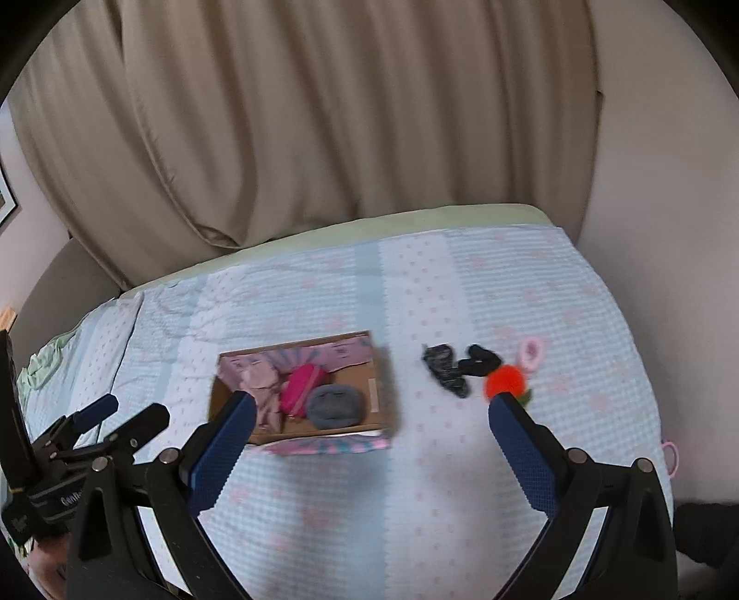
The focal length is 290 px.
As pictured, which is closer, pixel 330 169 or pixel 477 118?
pixel 477 118

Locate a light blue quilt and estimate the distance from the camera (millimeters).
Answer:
[508,286], 534 millimeters

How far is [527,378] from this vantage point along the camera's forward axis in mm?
414

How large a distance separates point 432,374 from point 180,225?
3.028 ft

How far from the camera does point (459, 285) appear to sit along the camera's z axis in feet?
1.85

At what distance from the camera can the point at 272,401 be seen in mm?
457

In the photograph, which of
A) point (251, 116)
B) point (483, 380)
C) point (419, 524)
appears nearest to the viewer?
point (419, 524)

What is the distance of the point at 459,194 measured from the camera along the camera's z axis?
2.526 ft

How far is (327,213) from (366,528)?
794mm

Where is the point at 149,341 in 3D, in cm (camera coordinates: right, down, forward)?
(-68.0, 8.0, 67.9)

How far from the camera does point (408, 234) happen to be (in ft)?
2.33

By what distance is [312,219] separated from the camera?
0.82 m

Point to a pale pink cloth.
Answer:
(260, 383)

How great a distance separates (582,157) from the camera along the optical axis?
51.1 centimetres

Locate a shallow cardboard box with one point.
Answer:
[377,369]

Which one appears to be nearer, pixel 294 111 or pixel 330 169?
pixel 294 111

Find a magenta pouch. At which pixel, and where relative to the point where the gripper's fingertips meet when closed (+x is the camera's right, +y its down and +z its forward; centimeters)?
[300, 387], offset (-11.6, 8.5, 32.6)

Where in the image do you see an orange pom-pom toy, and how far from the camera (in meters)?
(505, 380), 0.374 meters

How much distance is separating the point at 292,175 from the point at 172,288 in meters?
0.57

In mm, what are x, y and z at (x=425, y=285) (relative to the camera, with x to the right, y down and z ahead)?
(117, -63, 584)

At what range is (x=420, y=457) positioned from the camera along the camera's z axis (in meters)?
0.39

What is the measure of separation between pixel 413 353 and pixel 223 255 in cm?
76.0
